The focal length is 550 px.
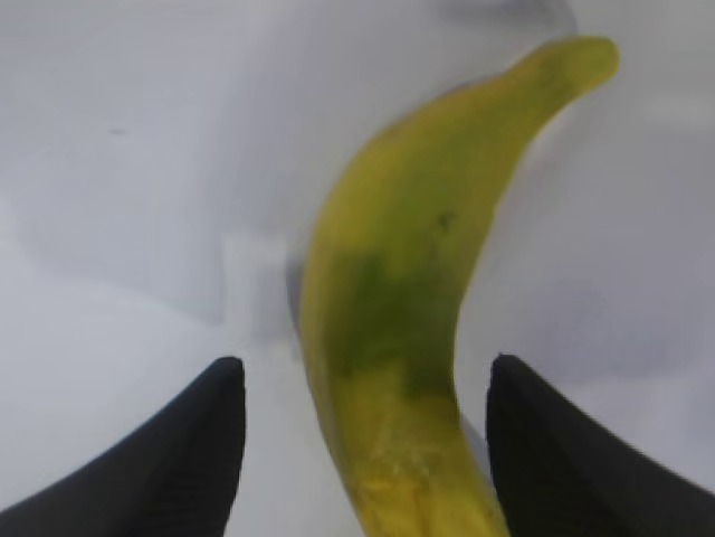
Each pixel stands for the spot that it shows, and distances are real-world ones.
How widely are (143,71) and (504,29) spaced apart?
8.6 centimetres

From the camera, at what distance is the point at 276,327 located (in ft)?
0.48

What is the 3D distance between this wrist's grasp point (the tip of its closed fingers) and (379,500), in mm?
22

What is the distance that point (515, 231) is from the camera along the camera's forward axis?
5.82 inches

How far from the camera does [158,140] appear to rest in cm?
13.2

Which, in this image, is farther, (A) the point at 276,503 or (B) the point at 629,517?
(A) the point at 276,503

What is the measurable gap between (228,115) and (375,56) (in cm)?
3.8

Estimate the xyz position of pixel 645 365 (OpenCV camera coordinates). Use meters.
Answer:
(0.084, 0.034, 0.163)

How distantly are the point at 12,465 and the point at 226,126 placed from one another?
0.11m

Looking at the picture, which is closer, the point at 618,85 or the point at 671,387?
the point at 618,85

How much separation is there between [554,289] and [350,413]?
0.07 m

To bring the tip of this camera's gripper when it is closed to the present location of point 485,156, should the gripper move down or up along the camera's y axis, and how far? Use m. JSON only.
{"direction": "up", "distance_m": 0.052}

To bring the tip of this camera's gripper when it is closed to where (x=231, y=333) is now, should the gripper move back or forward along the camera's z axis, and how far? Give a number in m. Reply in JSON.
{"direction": "forward", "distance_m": 0.026}

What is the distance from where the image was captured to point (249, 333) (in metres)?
0.15

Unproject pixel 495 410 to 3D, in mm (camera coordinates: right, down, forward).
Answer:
(28, 33, 114)

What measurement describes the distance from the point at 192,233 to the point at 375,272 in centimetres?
5.2

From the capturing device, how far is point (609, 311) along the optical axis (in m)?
0.16

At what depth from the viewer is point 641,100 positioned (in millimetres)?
143

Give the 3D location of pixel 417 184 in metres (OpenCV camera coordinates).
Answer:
(0.012, -0.014, 0.114)

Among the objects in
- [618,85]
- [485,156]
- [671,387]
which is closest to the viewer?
[485,156]

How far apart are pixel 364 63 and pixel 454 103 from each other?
0.082ft

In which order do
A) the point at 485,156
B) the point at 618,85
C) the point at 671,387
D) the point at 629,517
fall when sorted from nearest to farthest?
the point at 629,517
the point at 485,156
the point at 618,85
the point at 671,387

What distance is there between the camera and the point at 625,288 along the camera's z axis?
0.16 meters

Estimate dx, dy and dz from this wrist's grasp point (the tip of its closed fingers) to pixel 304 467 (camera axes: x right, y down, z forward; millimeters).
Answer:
(-18, 30, 39)

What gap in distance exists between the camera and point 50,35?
0.12 metres

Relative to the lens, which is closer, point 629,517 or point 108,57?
point 629,517

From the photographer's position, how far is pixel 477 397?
6.29 inches
